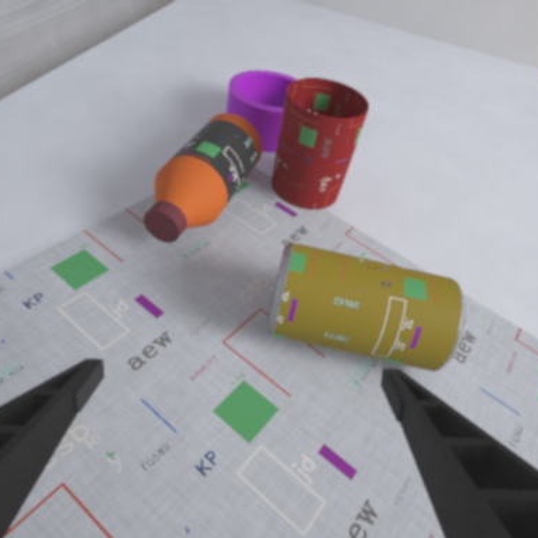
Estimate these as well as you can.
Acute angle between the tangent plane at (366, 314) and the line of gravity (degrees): 41°
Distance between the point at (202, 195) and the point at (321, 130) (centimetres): 11.2 centimeters
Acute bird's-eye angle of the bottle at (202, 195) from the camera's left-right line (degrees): 70°
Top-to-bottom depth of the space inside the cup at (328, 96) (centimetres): 8.8 centimeters
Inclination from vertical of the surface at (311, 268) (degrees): 79°
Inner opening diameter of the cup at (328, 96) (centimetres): 7.0 centimeters
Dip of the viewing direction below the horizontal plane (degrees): 46°
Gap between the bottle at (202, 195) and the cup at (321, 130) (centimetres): 1.3 centimeters
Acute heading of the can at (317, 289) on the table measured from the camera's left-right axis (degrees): 9°
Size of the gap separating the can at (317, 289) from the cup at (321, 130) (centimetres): 10.2 centimeters
